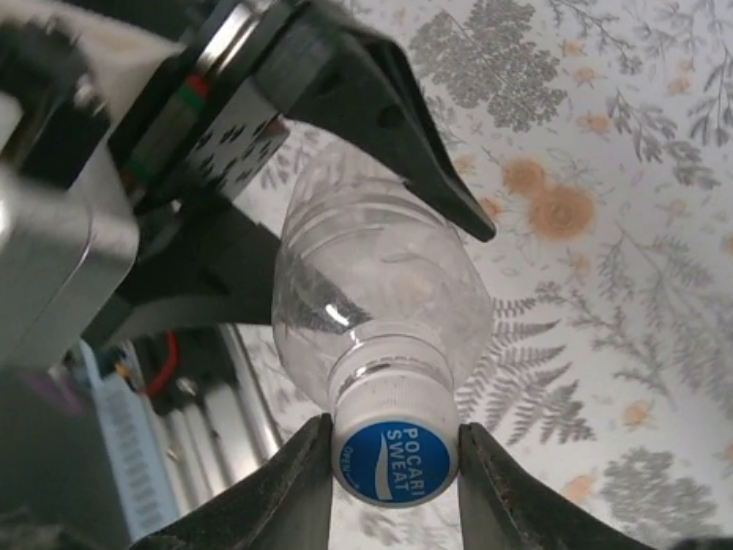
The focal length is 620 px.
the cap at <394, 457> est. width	0.027 meters
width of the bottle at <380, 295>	0.061 meters
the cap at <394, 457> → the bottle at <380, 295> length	0.049 meters
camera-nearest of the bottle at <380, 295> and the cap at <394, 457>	The cap
